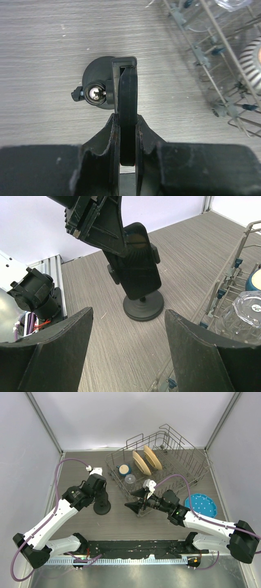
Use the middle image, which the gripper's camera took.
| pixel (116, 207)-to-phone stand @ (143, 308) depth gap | 22.0 cm |
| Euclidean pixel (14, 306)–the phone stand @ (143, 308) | 43.3 cm |
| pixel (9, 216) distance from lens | 53.9 cm |
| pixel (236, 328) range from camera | 26.1 cm |
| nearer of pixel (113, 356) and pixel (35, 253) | Pixel (113, 356) |
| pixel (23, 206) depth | 53.3 cm |
